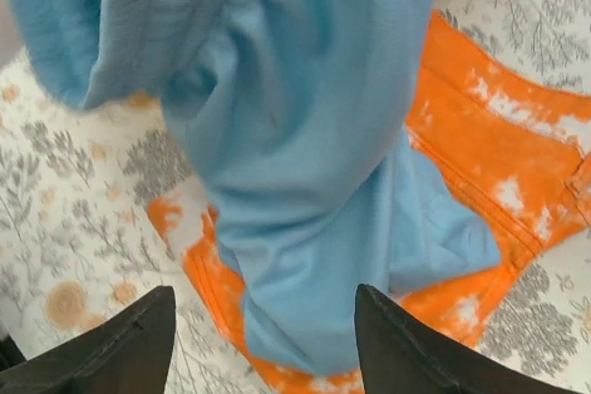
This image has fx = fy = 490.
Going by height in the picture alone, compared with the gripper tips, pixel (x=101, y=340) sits lower.
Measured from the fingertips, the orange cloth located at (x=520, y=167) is 23.9 cm away.
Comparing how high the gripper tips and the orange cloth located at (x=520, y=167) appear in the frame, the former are lower.
